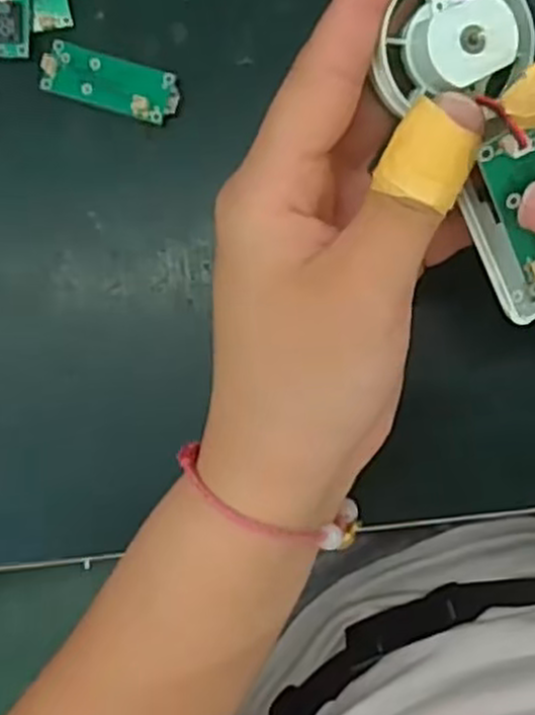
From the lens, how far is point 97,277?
30.0 centimetres

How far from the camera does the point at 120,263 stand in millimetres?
299

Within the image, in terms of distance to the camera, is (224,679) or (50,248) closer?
(224,679)

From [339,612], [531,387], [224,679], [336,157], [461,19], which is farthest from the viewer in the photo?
[339,612]

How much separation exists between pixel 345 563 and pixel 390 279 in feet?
0.880

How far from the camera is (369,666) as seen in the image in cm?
34.5

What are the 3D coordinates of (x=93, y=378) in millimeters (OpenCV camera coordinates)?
(-63, 7, 302)

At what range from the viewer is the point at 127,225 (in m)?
0.299

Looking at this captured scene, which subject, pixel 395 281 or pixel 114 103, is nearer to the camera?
pixel 395 281

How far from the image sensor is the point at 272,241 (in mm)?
194

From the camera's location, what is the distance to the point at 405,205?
184mm

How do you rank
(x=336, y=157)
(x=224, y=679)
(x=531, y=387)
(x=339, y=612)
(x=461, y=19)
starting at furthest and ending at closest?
(x=339, y=612), (x=531, y=387), (x=224, y=679), (x=336, y=157), (x=461, y=19)

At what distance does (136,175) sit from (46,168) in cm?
3.4

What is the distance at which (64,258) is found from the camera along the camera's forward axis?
302 mm

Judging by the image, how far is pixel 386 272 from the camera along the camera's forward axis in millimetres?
187

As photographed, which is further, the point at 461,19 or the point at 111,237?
the point at 111,237

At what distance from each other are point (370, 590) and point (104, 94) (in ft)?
0.836

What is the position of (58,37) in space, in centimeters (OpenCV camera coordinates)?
(-7.6, -11.7, 29.7)

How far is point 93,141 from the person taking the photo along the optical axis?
0.979 feet

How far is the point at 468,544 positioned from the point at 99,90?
26.2 cm

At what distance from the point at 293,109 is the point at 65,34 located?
149mm

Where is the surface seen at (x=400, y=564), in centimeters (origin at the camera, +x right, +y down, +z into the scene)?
(6.7, 10.3, 39.4)
